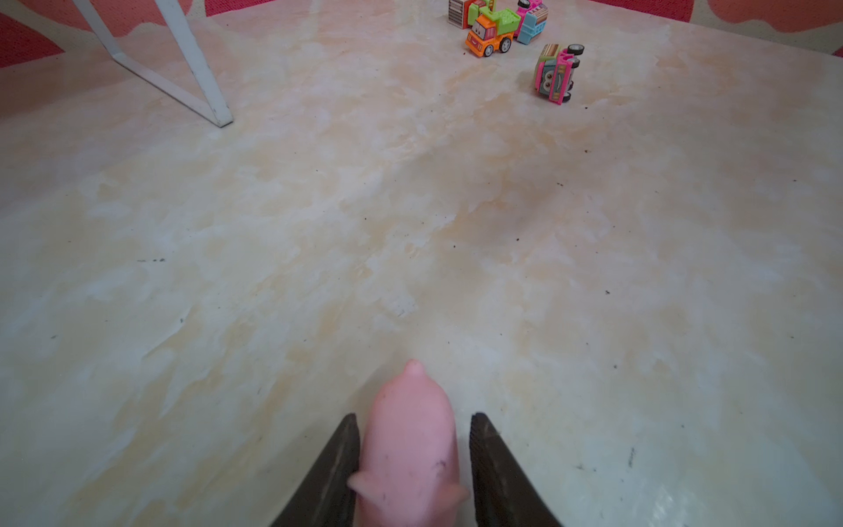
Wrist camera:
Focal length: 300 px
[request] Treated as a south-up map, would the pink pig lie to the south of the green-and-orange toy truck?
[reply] no
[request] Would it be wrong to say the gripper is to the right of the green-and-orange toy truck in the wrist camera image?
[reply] yes
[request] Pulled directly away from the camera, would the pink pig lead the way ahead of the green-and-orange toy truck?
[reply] no
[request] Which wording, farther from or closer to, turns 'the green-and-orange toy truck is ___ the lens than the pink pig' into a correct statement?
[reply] farther from
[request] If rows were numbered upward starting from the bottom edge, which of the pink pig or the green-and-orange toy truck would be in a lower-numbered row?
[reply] the pink pig
